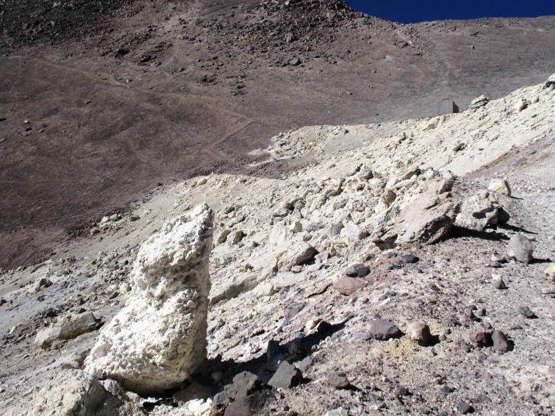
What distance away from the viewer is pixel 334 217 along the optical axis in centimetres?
708

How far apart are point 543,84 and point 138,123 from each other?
16537 mm

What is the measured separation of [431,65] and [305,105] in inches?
322

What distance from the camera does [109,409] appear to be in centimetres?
339

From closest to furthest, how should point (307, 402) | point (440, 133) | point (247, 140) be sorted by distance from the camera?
point (307, 402) → point (440, 133) → point (247, 140)

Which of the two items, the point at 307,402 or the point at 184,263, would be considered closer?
the point at 307,402

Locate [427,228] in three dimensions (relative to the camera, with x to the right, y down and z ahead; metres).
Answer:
(1.44, 0.20, 4.82)

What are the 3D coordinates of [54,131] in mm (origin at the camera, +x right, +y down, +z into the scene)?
(-9524, -3248, 22170)

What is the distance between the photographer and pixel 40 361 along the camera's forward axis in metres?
7.06

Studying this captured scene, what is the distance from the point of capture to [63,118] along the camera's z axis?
76.2ft

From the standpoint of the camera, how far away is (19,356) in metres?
7.74

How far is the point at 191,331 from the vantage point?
3.61 metres

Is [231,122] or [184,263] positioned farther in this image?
[231,122]

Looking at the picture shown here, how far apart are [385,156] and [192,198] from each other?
519 centimetres

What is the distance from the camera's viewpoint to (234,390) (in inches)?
121

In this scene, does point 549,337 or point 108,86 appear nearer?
point 549,337

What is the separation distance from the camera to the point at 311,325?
4.06 m

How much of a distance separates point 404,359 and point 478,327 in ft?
2.13

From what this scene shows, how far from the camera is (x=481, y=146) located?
33.6ft

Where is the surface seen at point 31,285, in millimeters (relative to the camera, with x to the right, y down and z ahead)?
(-5578, 1764, 11750)

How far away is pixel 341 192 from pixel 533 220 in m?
3.27

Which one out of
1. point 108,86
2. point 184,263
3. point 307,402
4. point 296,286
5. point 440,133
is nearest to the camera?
point 307,402

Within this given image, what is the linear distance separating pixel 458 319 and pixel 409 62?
26216mm
